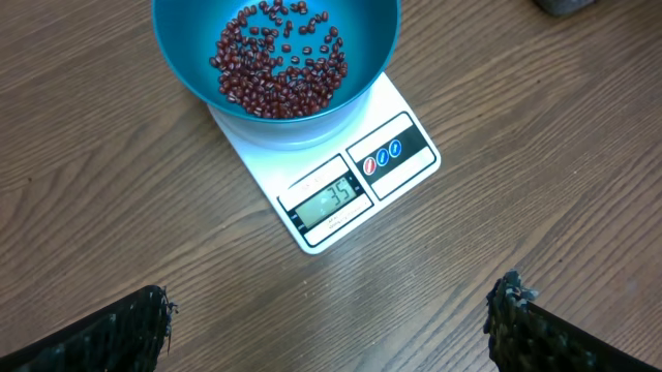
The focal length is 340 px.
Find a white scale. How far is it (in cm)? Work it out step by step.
Position in the image: (334, 164)
Opposite edges: (259, 184), (397, 92)
Apparent span = √((397 − 259)² + (184 − 92)²) = 166 px
Real span ≈ 15.0 cm
Depth = focal length × real span ÷ apparent span = 340 × 15.0 ÷ 166 = 30.7 cm
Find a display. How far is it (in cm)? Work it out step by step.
Position in the image: (336, 195)
Opposite edges: (301, 220), (350, 185)
Apparent span = √((350 − 301)² + (220 − 185)²) = 60 px
Real span ≈ 5.2 cm
Depth = focal length × real span ÷ apparent span = 340 × 5.2 ÷ 60 = 29.5 cm
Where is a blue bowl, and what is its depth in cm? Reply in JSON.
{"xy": [189, 20], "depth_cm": 25.2}
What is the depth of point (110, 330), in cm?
7.2
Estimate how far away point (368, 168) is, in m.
0.298
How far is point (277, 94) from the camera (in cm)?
27.6
